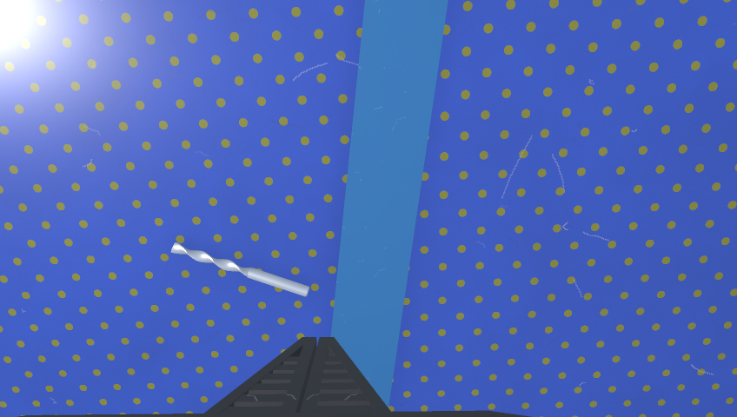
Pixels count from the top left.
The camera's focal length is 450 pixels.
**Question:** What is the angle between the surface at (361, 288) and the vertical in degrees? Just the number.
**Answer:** 90

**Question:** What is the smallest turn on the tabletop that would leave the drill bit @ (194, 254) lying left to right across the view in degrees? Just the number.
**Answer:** 20

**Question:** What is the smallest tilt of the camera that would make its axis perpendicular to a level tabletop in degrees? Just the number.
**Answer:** 15

